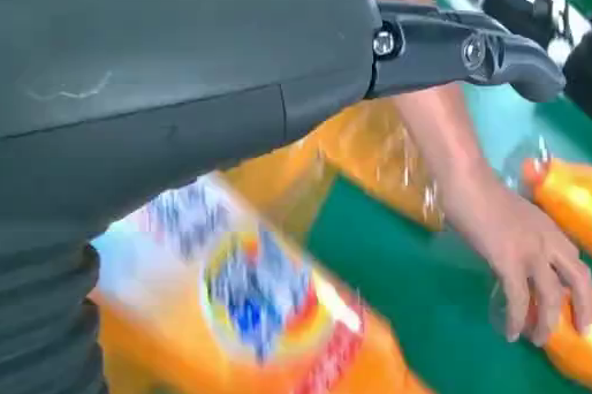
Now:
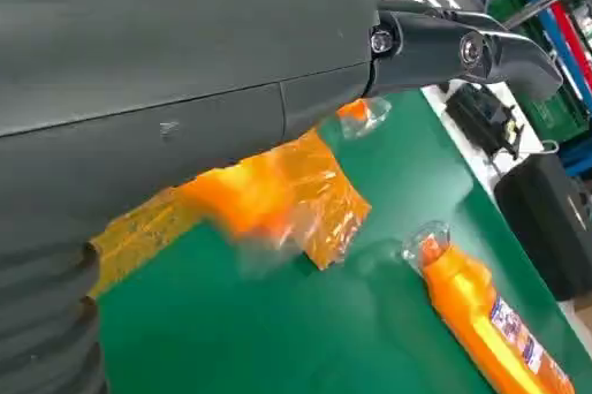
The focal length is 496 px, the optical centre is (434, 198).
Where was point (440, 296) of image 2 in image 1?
[561, 215]
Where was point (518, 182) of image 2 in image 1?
[584, 68]
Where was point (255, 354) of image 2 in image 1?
[415, 337]
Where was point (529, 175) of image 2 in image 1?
out of view
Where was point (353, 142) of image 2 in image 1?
hidden
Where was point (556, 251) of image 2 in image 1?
out of view
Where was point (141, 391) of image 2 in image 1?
out of view
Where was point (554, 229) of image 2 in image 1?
out of view
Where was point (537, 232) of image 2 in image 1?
out of view
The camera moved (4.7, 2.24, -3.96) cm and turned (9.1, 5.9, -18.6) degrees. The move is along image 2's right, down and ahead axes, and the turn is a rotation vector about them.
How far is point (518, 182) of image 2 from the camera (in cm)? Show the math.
Same point in image 1: (584, 68)
Lens distortion: small
With the camera's turn undone = (584, 68) rotated by (-9.1, -5.9, 18.6) degrees = (547, 194)
Shift in x = 547 − 518 = 29 px
Pixels from centre = 547 − 434 = 113 px
Depth = (focal length × move right − pixels from centre × move ahead) / shift = (496 × 4.7 − 113 × (-3.96)) / 29 = (2331.2 − (-447.48)) / 29 = 2778.68 / 29 = 95.8 cm
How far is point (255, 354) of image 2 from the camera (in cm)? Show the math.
Same point in image 1: (415, 337)
Lens distortion: small
With the camera's turn undone = (415, 337) rotated by (-9.1, -5.9, 18.6) degrees = (302, 405)
Shift in y = 405 − 354 = 51 px
Pixels from centre = 405 − 198 = 207 px
Depth = (focal length × move down − pixels from centre × move ahead) / shift = (496 × 2.24 − 207 × (-3.96)) / 51 = (1111.04 − (-819.72)) / 51 = 1930.76 / 51 = 37.9 cm
